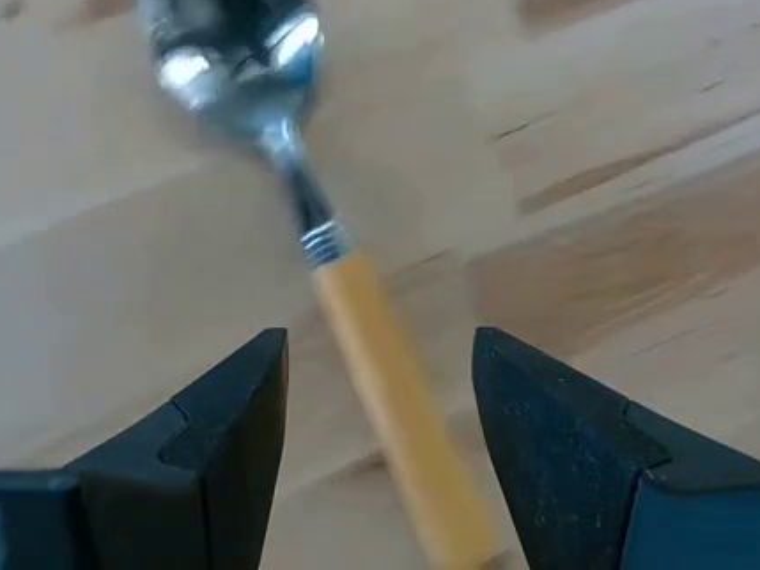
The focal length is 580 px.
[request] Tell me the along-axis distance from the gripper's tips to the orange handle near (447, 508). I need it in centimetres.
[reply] 2.1 cm
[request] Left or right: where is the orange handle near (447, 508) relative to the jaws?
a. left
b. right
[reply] b.
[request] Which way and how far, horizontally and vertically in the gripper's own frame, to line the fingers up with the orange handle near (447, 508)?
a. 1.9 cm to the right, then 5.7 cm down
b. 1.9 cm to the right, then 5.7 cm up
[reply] a.
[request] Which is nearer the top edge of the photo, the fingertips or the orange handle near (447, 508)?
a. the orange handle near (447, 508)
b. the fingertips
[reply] b.
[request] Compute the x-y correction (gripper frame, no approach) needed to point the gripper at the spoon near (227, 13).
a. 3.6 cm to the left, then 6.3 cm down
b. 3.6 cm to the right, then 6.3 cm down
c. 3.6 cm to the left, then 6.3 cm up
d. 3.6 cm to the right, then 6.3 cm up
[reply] c.
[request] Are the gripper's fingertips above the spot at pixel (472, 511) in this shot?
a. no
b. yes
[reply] b.
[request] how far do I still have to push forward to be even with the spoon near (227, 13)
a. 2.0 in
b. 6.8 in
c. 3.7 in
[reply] a.
